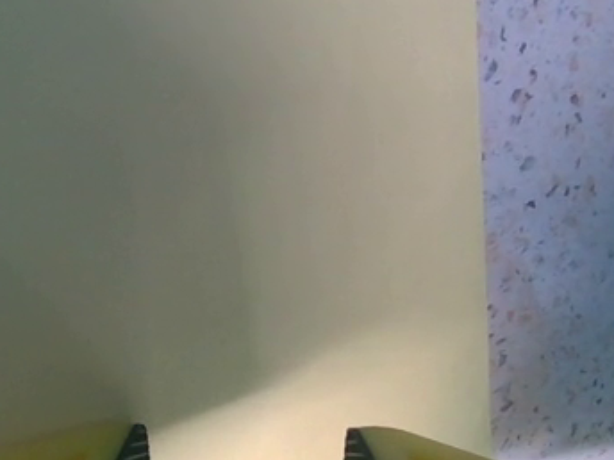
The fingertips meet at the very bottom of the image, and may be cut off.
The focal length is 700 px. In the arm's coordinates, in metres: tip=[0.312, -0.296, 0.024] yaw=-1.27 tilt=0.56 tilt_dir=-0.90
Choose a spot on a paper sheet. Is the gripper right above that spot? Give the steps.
Paper sheet: pixel (88, 68)
Spot straight below the gripper: (203, 410)
Offset right in the image ~ -0.014 m
Offset up in the image ~ 0.052 m
Image right, in the arm's axes = (cos(yaw), sin(yaw)) = (cos(-1.27), sin(-1.27)) = (0.296, -0.955)
Image up, in the arm's axes = (-sin(yaw), cos(yaw)) = (0.955, 0.296)
Move = offset right * image right + offset up * image up = -0.014 * (0.296, -0.955) + 0.052 * (0.955, 0.296) = (0.046, 0.029) m
New position = tip + move = (0.312, -0.296) + (0.046, 0.029) = (0.358, -0.267) m
Distance to move = sqrt(0.046**2 + 0.029**2) = 0.054 m
Lined up (within 0.02 m)? 0.054 >= 0.02, so no
